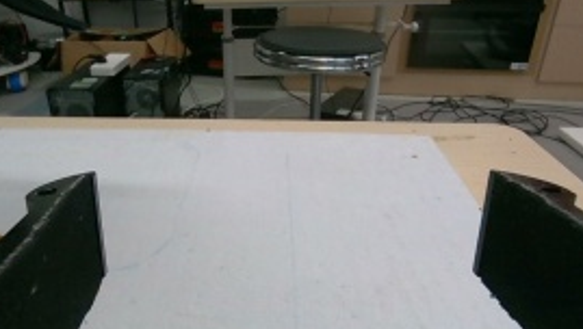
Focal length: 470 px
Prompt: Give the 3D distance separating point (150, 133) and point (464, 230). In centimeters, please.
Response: 26.9 centimeters

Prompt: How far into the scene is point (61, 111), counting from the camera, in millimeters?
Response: About 1522 millimeters from the camera.

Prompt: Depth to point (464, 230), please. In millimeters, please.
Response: Its depth is about 294 millimeters.

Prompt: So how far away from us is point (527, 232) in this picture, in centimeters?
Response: The camera is 9.2 centimeters from point (527, 232).

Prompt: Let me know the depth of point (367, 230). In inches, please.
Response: Approximately 11.4 inches.

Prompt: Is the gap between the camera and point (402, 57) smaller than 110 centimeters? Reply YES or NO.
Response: NO.

